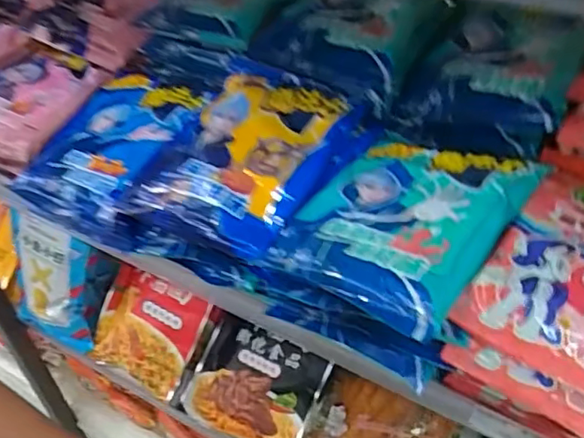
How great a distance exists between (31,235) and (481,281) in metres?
0.586

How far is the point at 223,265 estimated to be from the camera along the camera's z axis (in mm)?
431

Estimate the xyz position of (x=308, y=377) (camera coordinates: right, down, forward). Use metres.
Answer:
(0.020, 0.188, 0.699)

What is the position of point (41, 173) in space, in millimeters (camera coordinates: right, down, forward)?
(-217, -39, 496)

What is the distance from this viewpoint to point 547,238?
35.0 centimetres

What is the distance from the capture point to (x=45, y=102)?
54.0cm

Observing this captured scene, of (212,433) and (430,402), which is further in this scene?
(212,433)

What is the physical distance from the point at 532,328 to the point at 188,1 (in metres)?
0.436

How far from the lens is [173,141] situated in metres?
0.476

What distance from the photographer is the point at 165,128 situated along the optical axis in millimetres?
495

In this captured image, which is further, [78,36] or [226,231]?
[78,36]

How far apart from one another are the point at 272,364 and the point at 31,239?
1.124 feet

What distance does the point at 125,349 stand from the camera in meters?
0.747

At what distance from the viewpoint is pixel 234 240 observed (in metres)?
0.404

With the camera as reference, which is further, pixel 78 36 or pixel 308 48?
pixel 78 36

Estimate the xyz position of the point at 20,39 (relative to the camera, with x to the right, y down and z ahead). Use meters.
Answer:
(-0.280, -0.185, 0.590)

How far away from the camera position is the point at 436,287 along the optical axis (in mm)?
327

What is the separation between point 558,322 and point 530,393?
0.046 meters

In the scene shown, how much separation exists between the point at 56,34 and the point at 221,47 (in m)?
0.195

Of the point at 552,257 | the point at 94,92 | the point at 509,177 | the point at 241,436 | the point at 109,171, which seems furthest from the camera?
the point at 241,436

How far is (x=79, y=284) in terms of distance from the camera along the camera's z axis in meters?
0.751

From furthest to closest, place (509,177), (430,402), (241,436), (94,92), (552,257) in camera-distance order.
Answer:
(241,436), (94,92), (430,402), (509,177), (552,257)

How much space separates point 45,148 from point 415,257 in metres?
0.345
